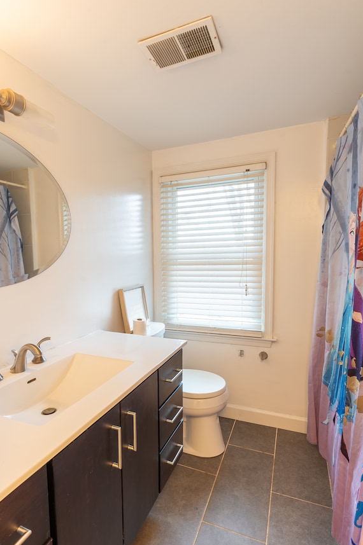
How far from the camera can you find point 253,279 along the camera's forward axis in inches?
88.8

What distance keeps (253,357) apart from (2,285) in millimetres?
1841

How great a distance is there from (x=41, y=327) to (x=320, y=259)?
1756 millimetres

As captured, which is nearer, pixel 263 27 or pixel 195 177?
pixel 263 27

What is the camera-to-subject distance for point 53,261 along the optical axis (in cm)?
146

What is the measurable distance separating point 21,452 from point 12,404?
48 cm

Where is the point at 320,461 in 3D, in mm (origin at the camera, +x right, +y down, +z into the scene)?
(923, 1265, 1839)

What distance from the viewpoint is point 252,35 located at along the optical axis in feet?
4.08

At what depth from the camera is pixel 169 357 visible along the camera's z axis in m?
1.43

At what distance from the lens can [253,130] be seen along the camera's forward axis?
2152 mm

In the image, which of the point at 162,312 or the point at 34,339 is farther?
the point at 162,312

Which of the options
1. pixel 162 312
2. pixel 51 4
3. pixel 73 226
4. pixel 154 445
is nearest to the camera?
pixel 51 4

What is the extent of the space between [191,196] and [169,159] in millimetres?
384

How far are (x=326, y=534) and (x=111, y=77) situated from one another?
2.55 metres

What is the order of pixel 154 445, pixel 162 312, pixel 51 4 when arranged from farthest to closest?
1. pixel 162 312
2. pixel 154 445
3. pixel 51 4

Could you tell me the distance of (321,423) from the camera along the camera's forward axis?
181 cm

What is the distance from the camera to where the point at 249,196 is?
224 cm

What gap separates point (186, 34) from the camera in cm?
120

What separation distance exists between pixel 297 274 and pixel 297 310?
0.90 feet

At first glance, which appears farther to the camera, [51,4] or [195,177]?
[195,177]

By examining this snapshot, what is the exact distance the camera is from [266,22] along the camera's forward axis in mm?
1182

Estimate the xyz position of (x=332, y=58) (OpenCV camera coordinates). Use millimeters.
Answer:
(716, -1016, 1389)

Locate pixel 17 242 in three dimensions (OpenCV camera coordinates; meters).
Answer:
(-0.77, -0.14, 1.28)
